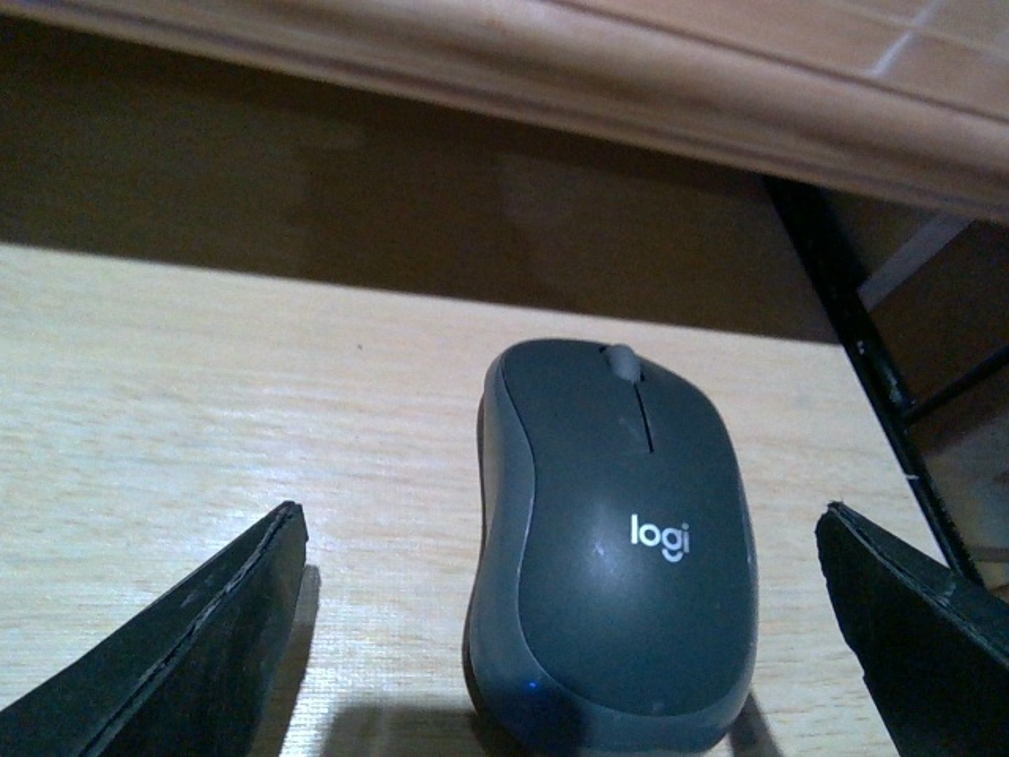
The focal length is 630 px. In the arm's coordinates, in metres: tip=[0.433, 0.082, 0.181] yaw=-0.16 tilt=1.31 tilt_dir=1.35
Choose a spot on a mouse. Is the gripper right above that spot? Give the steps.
Mouse: at (615, 552)
Going straight down, the gripper lands at: (530, 568)
Error right in the image ≈ 0.015 m
Error up in the image ≈ 0.002 m
Image right, in the arm's axes = (cos(yaw), sin(yaw)) = (cos(-0.16), sin(-0.16)) = (0.987, -0.159)
Image up, in the arm's axes = (-sin(yaw), cos(yaw)) = (0.159, 0.987)
Move = error right · image right + error up · image up = 0.015 · (0.987, -0.159) + 0.002 · (0.159, 0.987) = (0.015, 0.000) m
New position = tip + move = (0.433, 0.082) + (0.015, 0.000) = (0.448, 0.082) m
Length of the move = √(0.015² + 0.000²) = 0.015 m
Lined up (within 0.02 m)? 0.015 < 0.02, so yes
